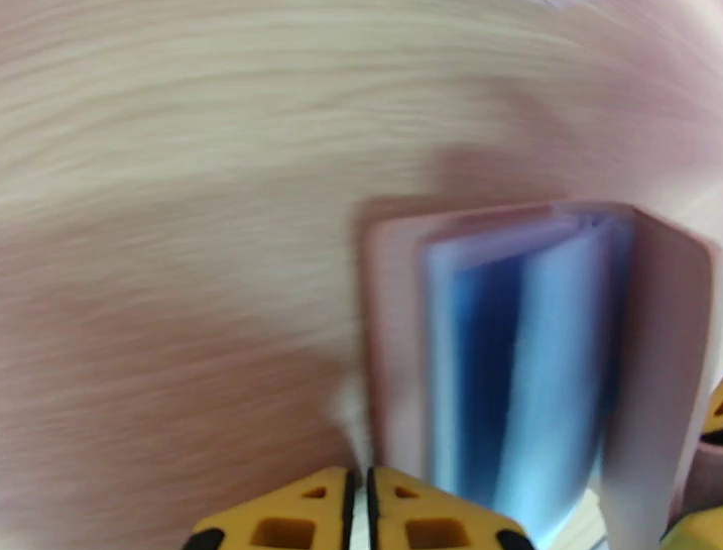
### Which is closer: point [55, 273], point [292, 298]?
Of point [55, 273] and point [292, 298], the shallower in depth is point [55, 273].

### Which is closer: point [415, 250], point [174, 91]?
Of point [415, 250] and point [174, 91], the shallower in depth is point [174, 91].

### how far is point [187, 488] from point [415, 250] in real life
Between point [415, 250] and point [187, 488], the distance is 7.0 cm.

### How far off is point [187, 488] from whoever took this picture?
The camera is separated from point [187, 488] by 7.5 cm.

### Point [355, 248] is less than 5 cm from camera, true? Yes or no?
No

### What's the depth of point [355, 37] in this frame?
In this image, the depth of point [355, 37] is roughly 7.8 cm.

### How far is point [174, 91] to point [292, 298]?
In the real scene, point [174, 91] and point [292, 298] are separated by 4.5 cm, point to point.

